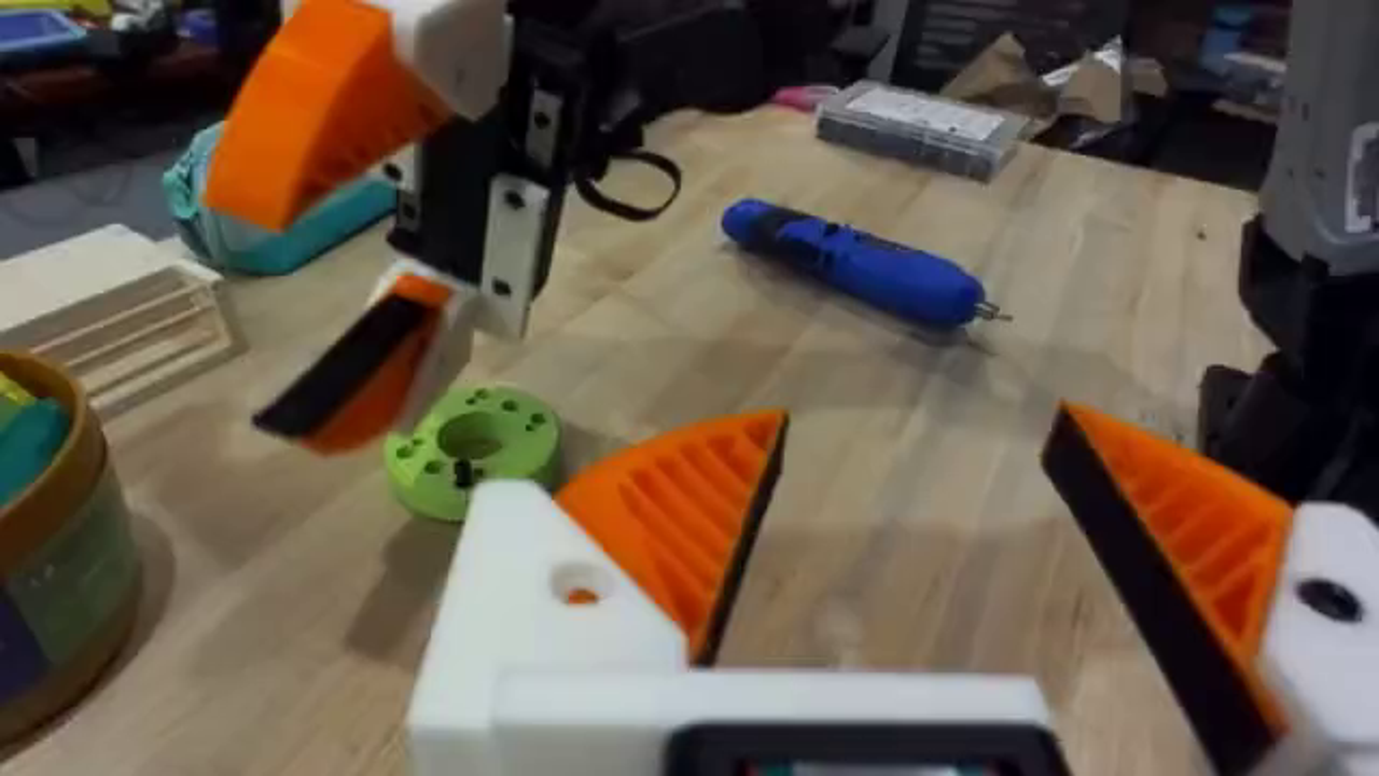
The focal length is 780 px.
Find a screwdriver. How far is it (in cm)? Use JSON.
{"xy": [908, 281], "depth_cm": 53.2}
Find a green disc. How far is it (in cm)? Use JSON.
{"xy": [485, 438], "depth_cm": 42.2}
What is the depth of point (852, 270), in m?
0.555
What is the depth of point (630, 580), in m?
0.111
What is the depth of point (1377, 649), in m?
0.102
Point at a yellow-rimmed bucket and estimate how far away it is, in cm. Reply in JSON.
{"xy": [70, 557], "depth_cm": 27.1}
